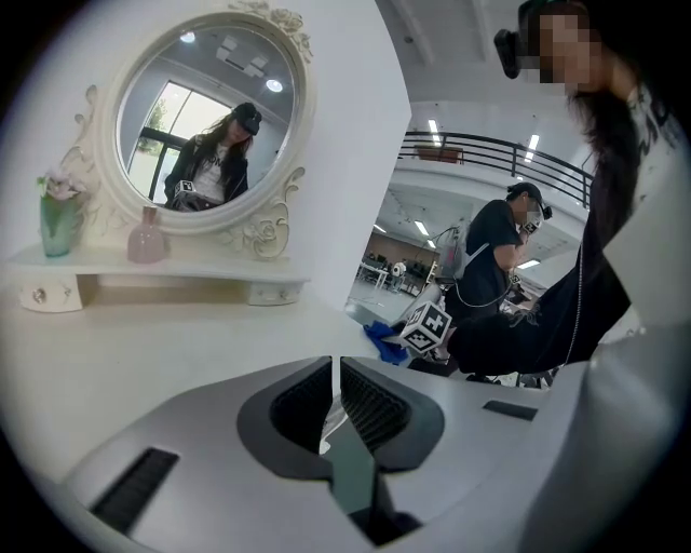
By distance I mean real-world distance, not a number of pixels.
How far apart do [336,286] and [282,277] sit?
48.3cm

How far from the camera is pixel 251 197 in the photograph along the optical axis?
0.379m

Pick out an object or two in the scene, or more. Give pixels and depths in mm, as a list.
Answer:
- cloth [378,332]: 448 mm

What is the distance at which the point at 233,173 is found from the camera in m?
0.344

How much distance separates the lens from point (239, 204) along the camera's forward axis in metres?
0.363

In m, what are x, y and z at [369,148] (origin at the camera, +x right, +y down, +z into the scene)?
(0.122, -0.598, 0.645)

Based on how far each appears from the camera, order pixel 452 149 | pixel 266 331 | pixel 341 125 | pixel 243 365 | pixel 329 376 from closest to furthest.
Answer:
pixel 329 376
pixel 243 365
pixel 266 331
pixel 341 125
pixel 452 149

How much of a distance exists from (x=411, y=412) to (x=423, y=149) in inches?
146.68

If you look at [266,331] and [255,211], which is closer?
[266,331]

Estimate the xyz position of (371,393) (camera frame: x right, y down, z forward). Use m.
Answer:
(0.015, 0.061, 0.073)

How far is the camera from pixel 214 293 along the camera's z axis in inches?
14.44

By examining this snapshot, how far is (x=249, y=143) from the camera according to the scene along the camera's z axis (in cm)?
33.6

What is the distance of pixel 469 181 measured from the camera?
75.42 inches

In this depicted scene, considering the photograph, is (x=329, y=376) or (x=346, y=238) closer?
(x=329, y=376)

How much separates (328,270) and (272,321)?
1.433 feet

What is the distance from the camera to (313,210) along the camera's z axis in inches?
22.11

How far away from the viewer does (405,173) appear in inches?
100.36

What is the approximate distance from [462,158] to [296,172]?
131.15 inches
